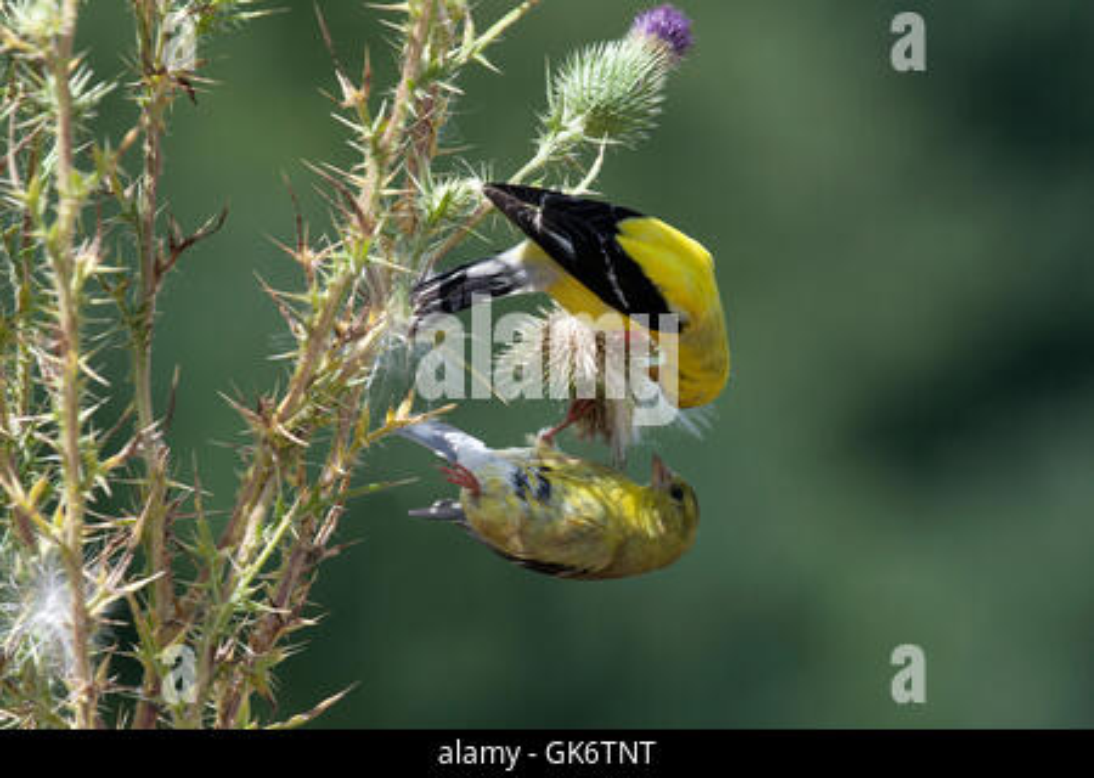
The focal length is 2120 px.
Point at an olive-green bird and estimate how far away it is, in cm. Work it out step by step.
Pixel: (560, 506)
Edge pixels: (399, 433), (691, 543)
Size in the image = √((691 - 399)² + (543 - 433)²) = 312 px
Real size ≈ 11.3 cm
Depth = focal length · real size / size in the image = 2120 · 11.3 / 312 = 76.8 cm
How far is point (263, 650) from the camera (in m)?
0.658
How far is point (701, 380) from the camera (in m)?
0.804
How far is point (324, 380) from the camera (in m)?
0.642
